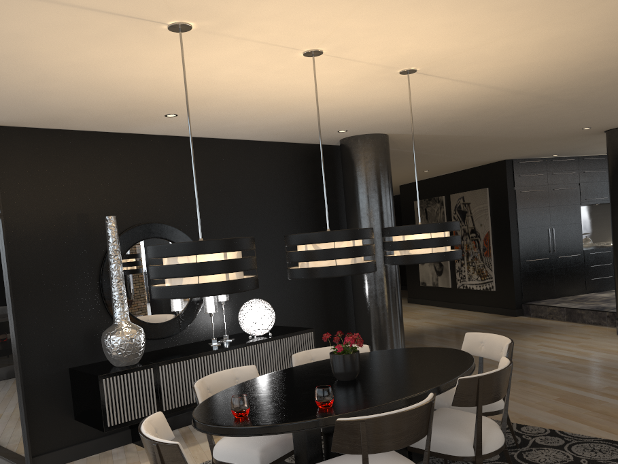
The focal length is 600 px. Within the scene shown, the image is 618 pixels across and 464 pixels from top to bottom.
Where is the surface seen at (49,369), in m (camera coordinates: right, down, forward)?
(-2.10, 1.11, 4.76)

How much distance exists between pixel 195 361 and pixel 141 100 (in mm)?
2142

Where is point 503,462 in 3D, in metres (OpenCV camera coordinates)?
(1.32, 1.56, 3.98)

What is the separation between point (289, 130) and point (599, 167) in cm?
758

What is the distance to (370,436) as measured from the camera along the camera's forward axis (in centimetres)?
271

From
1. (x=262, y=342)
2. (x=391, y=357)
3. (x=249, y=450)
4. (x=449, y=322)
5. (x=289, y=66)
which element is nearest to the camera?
(x=249, y=450)

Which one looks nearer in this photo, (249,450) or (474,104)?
(249,450)

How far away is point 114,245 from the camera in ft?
15.7

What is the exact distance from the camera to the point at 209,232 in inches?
232

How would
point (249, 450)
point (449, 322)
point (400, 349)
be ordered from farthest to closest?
point (449, 322) > point (400, 349) > point (249, 450)

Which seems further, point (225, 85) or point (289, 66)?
point (225, 85)

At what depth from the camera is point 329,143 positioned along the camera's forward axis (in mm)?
7025

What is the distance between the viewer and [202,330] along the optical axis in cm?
576

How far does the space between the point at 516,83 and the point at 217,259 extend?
10.6 ft

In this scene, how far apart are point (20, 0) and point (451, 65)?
108 inches

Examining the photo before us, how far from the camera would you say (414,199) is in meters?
13.4

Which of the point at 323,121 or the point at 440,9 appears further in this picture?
the point at 323,121

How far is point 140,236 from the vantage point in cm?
537

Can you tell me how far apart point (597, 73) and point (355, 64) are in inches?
85.4

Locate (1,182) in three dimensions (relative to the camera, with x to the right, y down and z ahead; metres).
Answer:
(-2.38, -0.38, 4.64)

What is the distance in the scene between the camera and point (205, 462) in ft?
14.6

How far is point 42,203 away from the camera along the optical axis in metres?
4.84

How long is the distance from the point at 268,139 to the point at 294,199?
2.38 feet
